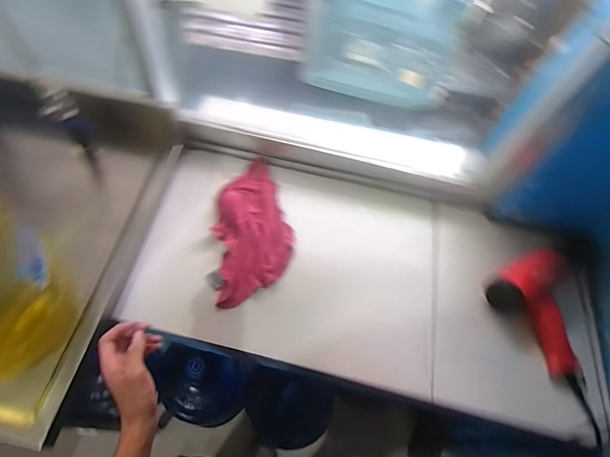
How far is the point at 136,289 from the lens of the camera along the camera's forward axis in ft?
2.236

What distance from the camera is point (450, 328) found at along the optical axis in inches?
28.33

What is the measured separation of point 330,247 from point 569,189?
454 mm

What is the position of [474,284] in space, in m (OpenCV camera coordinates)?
(0.328, 0.110, 0.765)

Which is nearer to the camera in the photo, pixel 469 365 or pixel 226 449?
pixel 469 365

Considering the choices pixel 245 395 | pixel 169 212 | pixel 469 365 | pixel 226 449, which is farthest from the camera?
pixel 226 449

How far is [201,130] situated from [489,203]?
0.635m

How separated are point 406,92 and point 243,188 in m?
0.364

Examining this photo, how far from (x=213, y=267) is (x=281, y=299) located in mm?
143

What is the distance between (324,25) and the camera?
1.954 ft

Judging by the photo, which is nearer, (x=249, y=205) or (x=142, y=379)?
(x=142, y=379)

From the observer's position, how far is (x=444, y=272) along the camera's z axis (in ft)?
2.546

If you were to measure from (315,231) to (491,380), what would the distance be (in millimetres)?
407

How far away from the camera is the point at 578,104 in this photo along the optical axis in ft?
2.042

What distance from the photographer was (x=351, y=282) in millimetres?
743

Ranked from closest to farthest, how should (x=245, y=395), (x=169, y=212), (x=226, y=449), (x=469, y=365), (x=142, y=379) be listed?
(x=142, y=379) < (x=469, y=365) < (x=169, y=212) < (x=245, y=395) < (x=226, y=449)

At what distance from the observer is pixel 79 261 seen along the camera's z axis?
0.643m

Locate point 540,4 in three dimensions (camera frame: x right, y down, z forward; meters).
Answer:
(0.859, -0.823, 1.460)

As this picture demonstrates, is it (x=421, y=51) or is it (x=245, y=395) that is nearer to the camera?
(x=421, y=51)

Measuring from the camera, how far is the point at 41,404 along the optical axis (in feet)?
1.760

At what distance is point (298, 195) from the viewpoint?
818mm

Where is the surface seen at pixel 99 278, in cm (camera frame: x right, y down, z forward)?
(-36.7, 8.9, 64.2)

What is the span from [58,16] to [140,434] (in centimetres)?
70.7
